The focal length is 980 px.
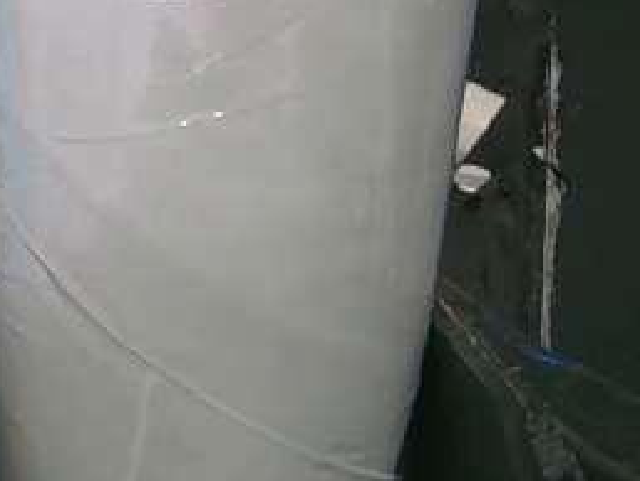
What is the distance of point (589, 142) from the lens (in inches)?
15.90

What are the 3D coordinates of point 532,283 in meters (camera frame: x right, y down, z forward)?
(0.078, 0.016, 0.379)

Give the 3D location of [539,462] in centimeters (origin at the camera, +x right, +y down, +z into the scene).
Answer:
(1.9, 1.9, 8.8)

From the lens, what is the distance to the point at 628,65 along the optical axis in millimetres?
421

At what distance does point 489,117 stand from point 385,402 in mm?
274

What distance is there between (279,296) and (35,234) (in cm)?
2.6

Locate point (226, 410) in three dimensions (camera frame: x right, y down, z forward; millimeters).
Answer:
(-9, 17, 98)

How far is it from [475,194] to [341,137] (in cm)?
30.4

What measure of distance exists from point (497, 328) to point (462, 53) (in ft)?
0.11

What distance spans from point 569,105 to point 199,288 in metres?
0.34

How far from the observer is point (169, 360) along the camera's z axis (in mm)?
96

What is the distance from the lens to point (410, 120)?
96 mm

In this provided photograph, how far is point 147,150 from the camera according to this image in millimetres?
90

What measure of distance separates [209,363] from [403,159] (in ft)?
0.09

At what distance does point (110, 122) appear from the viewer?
9.0 cm

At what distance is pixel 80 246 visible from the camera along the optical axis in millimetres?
96

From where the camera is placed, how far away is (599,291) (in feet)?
1.25

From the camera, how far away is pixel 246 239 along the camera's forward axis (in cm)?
9.3
